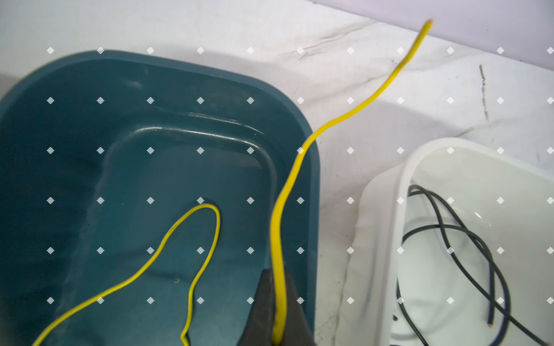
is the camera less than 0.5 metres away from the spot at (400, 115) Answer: Yes
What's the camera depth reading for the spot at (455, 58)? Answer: 0.237 metres
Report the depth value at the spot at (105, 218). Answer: 0.138 metres
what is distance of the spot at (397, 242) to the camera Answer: 0.107 metres
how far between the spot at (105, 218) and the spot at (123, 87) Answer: 0.086 metres
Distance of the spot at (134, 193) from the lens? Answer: 0.148 metres
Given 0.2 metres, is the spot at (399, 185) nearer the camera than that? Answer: Yes
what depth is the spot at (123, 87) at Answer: 0.123 metres
